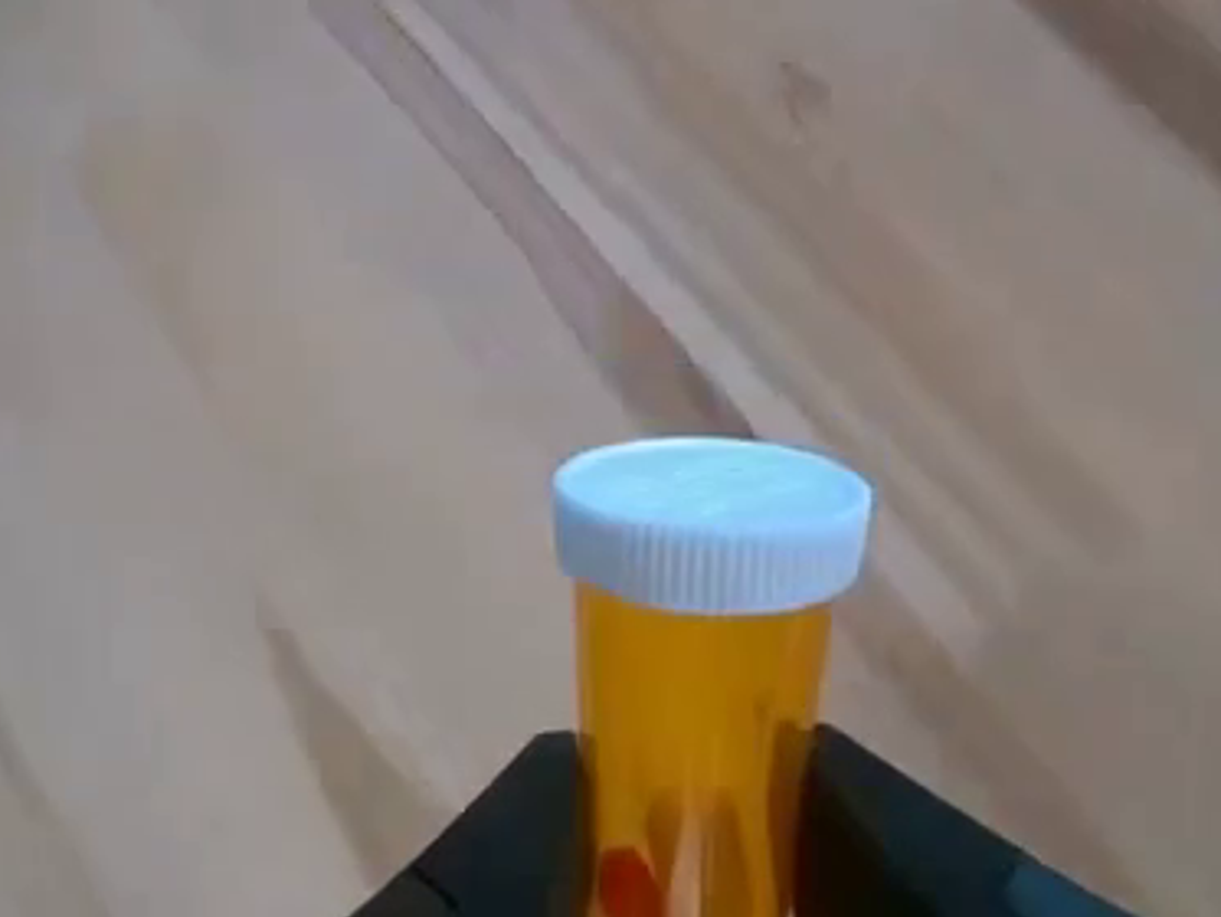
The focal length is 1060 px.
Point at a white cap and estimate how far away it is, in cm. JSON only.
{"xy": [715, 522], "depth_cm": 8.1}
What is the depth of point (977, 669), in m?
0.19
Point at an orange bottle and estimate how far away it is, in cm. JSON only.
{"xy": [705, 787], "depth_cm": 8.8}
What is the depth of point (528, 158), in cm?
22.4
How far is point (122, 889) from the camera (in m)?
0.24
